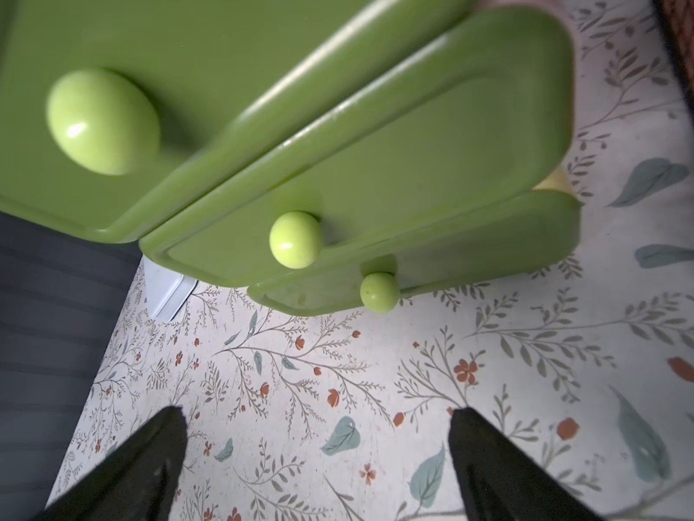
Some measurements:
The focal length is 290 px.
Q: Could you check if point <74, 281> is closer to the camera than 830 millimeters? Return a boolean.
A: True
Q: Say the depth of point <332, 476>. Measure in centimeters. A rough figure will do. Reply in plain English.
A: The z-distance from the camera to point <332, 476> is 20 centimeters.
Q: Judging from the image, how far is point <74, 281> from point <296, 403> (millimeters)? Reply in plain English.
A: Between point <74, 281> and point <296, 403>, the distance is 572 millimeters.
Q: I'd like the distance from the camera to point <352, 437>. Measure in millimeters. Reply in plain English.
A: In camera coordinates, point <352, 437> has a depth of 204 millimeters.
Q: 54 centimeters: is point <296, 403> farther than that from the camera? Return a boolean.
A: False
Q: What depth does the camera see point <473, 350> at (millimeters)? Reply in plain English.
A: Seen from the camera, point <473, 350> lies at a depth of 182 millimeters.
